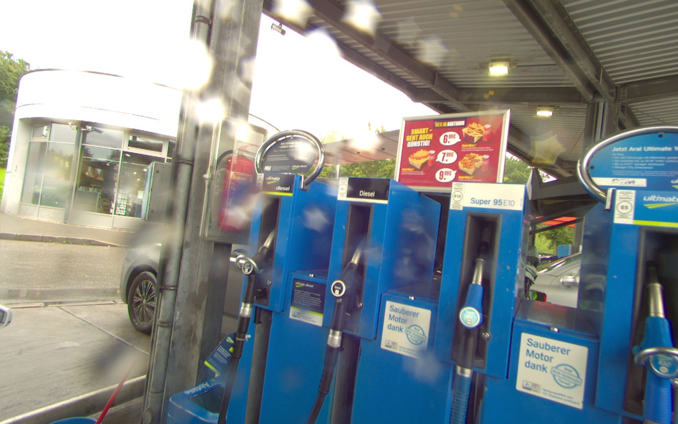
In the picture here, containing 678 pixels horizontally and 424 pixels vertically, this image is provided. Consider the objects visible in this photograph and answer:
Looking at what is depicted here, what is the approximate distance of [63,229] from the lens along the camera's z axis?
10750mm

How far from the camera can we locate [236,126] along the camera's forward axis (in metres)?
1.88

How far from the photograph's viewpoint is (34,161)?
46.3ft

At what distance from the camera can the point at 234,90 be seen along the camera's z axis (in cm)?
190

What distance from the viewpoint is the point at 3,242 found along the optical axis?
8.18m

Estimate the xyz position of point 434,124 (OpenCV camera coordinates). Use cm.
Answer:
(33, -33, 124)

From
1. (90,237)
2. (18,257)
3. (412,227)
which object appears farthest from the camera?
(90,237)

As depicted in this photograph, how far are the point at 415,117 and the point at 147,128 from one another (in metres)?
14.0

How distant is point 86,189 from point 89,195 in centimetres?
29

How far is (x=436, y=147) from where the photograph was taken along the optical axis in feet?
4.42

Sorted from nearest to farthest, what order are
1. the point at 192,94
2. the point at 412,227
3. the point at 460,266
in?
the point at 412,227
the point at 192,94
the point at 460,266

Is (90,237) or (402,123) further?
(90,237)

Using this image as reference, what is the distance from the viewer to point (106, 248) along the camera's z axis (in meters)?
9.56

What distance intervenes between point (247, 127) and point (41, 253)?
27.8 ft

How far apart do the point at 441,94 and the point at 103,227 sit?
14.8m

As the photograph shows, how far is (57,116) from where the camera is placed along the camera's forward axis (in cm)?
1268

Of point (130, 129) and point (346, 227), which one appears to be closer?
point (346, 227)

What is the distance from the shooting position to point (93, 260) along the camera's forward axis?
767 centimetres

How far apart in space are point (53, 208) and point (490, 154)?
53.6ft

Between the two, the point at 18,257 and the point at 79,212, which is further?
the point at 79,212

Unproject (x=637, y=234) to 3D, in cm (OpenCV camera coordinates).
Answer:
(85, 4, 100)

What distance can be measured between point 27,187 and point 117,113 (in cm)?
532

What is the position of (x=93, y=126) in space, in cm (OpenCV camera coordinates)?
(-918, -340, 1296)
